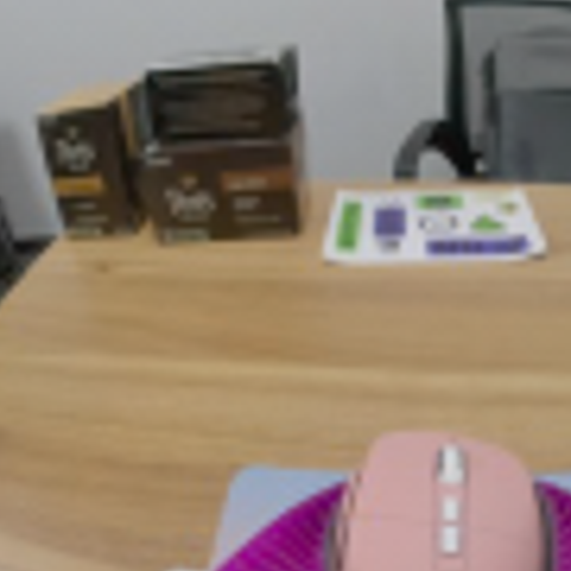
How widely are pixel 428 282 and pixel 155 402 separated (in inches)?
9.31

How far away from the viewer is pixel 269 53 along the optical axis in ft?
1.525

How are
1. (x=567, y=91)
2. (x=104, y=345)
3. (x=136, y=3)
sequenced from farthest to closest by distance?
(x=136, y=3) → (x=567, y=91) → (x=104, y=345)

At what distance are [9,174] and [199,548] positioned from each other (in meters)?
2.158

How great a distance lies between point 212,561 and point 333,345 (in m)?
0.184

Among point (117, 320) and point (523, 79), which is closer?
point (117, 320)

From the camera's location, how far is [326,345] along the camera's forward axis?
40.0 centimetres

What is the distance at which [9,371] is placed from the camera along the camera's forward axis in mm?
423

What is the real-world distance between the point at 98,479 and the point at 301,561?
255mm

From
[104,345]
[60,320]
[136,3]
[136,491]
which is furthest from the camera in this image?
[136,3]

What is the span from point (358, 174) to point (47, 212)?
1.262 metres

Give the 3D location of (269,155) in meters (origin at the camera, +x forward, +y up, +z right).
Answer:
(0.487, 0.115, -0.017)

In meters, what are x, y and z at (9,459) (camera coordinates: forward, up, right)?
(0.341, -0.119, -0.204)

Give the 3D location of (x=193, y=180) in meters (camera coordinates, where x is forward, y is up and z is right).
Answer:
(0.509, 0.095, -0.089)

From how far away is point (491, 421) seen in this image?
31.5 cm

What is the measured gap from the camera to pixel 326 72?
5.238 ft

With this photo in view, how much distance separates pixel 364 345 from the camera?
393 millimetres

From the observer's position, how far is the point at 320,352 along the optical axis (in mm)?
395

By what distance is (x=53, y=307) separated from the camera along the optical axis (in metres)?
0.490

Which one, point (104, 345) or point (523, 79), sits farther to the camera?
point (523, 79)

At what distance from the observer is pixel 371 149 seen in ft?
5.560

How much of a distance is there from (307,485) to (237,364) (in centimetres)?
11.9

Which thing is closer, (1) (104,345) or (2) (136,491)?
(2) (136,491)
